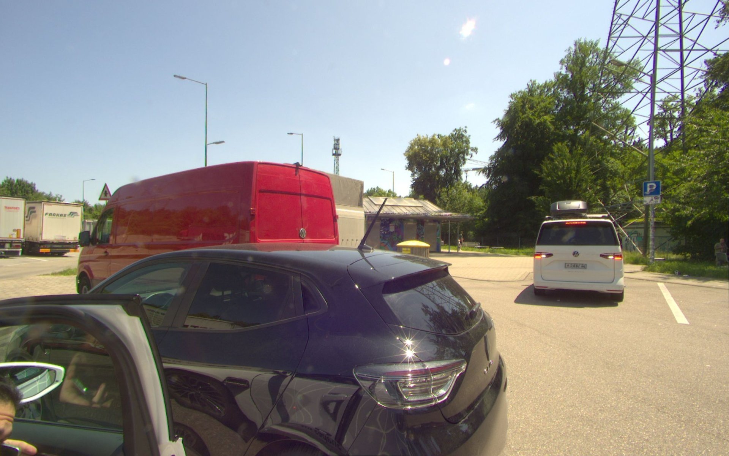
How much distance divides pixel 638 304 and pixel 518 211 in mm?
46887

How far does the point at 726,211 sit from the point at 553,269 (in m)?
11.2

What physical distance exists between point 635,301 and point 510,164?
46069 mm

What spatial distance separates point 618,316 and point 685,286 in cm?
645

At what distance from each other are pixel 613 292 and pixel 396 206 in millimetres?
22795

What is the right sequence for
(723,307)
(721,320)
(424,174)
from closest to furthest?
(721,320) → (723,307) → (424,174)

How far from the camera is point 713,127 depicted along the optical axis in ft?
46.9

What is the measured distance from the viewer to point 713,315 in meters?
7.21

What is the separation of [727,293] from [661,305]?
146 inches

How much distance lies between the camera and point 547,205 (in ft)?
109

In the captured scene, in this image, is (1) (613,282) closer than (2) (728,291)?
Yes

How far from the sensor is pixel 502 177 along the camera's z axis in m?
49.9

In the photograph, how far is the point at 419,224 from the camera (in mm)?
30099

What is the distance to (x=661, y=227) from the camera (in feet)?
100

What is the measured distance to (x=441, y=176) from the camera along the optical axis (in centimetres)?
6384

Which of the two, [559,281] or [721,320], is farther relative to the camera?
[559,281]

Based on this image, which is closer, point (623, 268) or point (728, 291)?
point (623, 268)

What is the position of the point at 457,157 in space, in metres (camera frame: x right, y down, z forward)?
(15.73, -12.54, 63.25)

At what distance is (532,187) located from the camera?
52090 mm

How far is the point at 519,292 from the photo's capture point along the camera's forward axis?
1028 cm

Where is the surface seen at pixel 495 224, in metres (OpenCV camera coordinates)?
(19.96, -1.53, 57.13)

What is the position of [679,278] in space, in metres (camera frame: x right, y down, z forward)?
(11.21, 1.48, 13.29)

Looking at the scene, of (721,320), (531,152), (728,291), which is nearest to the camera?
(721,320)
